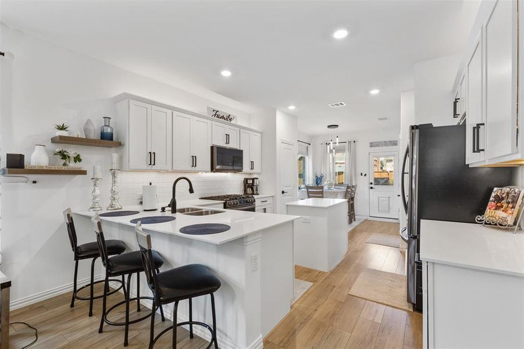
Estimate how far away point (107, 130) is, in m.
3.008
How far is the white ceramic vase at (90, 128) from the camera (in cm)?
286.5
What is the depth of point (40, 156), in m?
2.492
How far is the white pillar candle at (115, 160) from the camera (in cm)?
301.4
